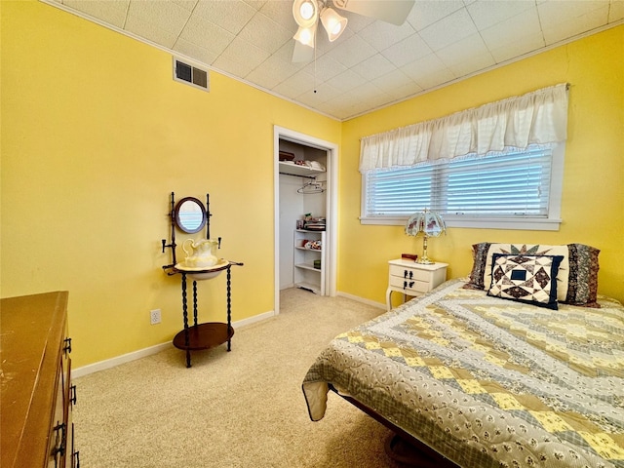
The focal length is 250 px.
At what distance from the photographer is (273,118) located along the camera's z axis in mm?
2848

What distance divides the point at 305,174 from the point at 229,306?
2.48m

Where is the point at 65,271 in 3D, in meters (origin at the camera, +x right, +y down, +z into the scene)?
(-1.73, 0.26, 1.76)

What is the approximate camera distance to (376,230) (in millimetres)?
3273

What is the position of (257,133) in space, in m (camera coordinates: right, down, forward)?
(-0.59, -1.10, 2.72)

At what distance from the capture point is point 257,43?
2.01 m

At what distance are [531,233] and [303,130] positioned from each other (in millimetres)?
2573

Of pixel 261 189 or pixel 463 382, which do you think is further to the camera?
pixel 261 189

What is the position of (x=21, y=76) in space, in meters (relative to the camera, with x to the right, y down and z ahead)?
(-1.84, -1.00, 1.59)

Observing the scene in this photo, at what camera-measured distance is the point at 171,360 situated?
2074mm

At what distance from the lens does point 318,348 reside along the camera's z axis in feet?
7.51

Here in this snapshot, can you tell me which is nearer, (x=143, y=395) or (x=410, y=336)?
(x=410, y=336)

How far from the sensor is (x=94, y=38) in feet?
5.93

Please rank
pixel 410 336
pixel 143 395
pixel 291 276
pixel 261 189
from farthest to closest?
pixel 291 276, pixel 261 189, pixel 143 395, pixel 410 336

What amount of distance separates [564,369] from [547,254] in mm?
1181

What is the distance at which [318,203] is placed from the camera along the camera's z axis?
414 centimetres

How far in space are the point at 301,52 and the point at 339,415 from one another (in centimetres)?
242

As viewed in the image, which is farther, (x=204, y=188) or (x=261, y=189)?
(x=261, y=189)

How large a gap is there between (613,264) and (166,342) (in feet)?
11.8

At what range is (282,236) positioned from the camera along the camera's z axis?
13.7 ft

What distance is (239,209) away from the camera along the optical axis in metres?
2.64

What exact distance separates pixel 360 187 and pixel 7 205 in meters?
3.20

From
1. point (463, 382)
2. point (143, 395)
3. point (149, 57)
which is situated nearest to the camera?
point (463, 382)
